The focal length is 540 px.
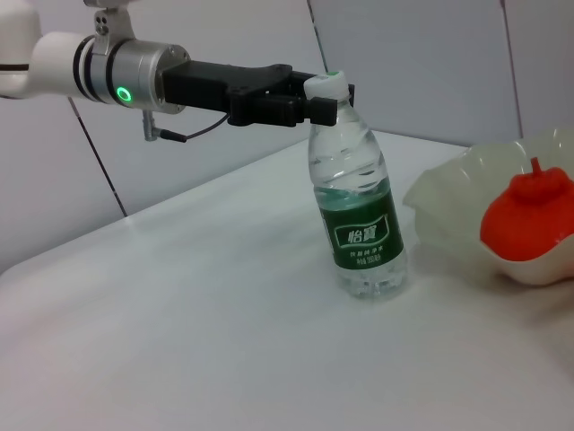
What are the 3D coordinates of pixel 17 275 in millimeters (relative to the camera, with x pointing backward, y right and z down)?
(-753, -378, 81)

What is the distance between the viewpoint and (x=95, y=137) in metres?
0.818

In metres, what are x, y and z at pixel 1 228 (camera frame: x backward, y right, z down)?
(-0.794, -0.422, 0.017)

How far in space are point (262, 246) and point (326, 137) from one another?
0.234m

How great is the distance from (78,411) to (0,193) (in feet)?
1.539

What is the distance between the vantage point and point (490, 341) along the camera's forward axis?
1.202 feet

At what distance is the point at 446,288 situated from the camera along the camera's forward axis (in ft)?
1.424

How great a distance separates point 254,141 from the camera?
0.916 meters

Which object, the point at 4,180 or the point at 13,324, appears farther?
the point at 4,180

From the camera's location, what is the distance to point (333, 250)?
0.446 metres

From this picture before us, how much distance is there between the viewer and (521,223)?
38.6 centimetres

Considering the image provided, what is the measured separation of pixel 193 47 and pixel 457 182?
0.502 meters

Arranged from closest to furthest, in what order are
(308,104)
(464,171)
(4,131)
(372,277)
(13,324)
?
(308,104)
(372,277)
(464,171)
(13,324)
(4,131)

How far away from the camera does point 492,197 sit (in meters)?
0.503

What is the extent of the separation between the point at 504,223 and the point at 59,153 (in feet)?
2.123

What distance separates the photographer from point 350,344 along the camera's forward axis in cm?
40.6

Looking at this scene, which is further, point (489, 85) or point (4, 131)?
point (4, 131)

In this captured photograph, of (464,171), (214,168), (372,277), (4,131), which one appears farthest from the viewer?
(214,168)

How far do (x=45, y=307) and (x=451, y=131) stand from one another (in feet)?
1.778

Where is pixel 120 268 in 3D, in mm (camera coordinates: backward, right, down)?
(-671, -212, 63)

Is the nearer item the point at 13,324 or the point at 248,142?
the point at 13,324

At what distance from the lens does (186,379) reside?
427 millimetres

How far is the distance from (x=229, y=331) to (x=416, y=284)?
0.540 feet
